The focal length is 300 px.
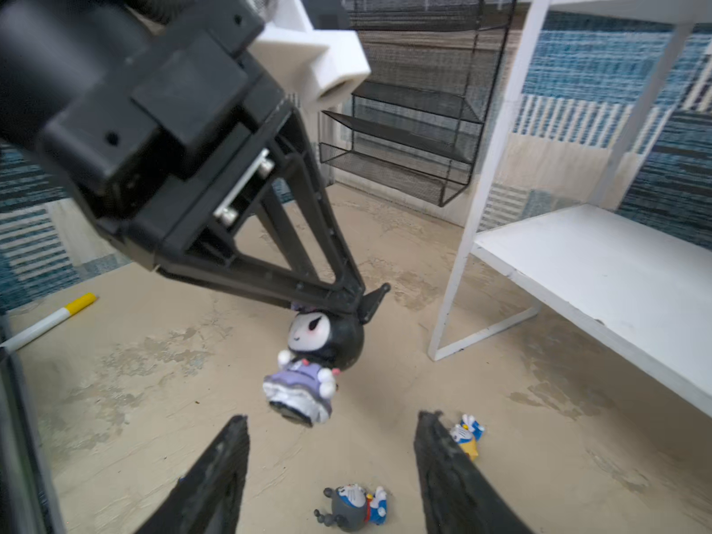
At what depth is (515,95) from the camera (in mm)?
224

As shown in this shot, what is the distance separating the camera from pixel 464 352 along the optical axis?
400mm

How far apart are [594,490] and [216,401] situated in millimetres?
367

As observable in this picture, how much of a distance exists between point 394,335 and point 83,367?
1.249ft

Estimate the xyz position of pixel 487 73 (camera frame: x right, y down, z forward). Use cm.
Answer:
(22.5, -31.3, 53.6)

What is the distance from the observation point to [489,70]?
0.532 m

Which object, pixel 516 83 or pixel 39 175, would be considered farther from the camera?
pixel 39 175

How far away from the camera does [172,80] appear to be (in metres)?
0.068

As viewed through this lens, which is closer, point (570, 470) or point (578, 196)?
point (570, 470)

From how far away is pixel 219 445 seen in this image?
2.99 inches

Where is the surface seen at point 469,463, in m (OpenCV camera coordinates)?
(0.027, 0.044, 0.076)

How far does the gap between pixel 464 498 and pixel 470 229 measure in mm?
245

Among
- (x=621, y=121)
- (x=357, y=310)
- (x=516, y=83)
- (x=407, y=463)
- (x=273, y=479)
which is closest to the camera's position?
(x=357, y=310)

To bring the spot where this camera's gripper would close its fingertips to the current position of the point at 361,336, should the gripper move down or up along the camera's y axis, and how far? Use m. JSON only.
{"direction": "up", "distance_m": 0.020}

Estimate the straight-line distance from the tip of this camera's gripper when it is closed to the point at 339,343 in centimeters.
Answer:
3.9

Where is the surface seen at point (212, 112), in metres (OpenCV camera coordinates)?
(-0.037, -0.037, 0.073)

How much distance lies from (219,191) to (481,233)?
26.8cm

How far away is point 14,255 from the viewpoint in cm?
42.2

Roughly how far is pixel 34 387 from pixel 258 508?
0.950 feet

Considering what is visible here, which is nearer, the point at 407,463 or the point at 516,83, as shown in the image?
the point at 516,83

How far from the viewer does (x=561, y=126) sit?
1.779 feet

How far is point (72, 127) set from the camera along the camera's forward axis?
0.184 ft

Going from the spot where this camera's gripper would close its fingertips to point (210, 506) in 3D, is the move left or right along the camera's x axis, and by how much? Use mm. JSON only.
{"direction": "left", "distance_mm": 24}

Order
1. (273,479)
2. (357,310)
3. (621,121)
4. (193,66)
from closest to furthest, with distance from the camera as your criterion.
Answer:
(193,66) → (357,310) → (273,479) → (621,121)

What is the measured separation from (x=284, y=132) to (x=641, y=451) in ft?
1.416

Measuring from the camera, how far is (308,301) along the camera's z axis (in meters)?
0.119

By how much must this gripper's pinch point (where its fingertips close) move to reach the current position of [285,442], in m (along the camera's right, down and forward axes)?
(-0.061, 0.111, 0.196)
